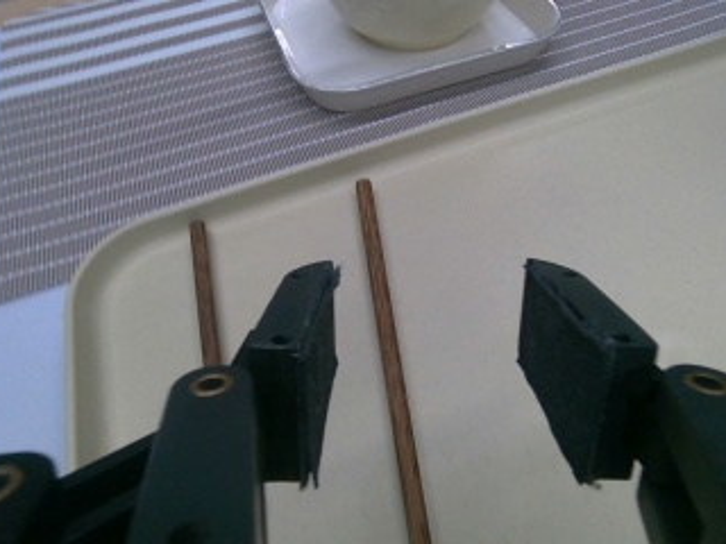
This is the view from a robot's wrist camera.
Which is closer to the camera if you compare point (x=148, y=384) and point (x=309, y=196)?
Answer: point (x=148, y=384)
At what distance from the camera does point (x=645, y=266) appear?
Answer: 18.5 cm
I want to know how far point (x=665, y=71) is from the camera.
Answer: 24.3 cm
